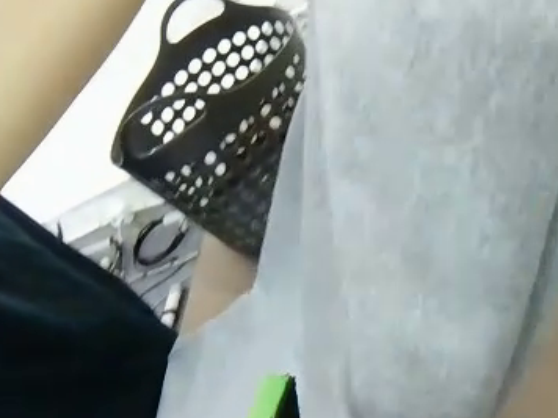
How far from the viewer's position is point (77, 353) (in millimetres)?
560

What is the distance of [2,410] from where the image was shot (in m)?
0.483

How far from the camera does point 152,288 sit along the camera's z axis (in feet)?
7.191

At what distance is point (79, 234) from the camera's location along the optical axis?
107.85 inches

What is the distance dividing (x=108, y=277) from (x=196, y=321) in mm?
124

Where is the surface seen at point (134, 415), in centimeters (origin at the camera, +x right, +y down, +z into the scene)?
(-16.5, 22.7, 58.9)

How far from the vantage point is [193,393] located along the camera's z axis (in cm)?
56.4

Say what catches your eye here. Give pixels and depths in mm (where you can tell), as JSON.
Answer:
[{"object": "basket", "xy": [206, 118], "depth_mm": 495}, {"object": "grey fabric", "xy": [480, 132]}]

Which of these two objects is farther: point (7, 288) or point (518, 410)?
point (7, 288)

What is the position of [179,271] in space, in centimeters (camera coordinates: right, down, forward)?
(-38.6, 24.0, 215.5)

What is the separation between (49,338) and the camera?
539 mm

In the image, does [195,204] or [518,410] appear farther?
[195,204]

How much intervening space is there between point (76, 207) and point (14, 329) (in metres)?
0.607

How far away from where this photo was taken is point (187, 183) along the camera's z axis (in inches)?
21.22

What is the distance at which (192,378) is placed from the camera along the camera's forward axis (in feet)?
1.905

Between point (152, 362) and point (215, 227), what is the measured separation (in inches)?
7.00

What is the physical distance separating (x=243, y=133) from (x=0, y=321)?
300 millimetres
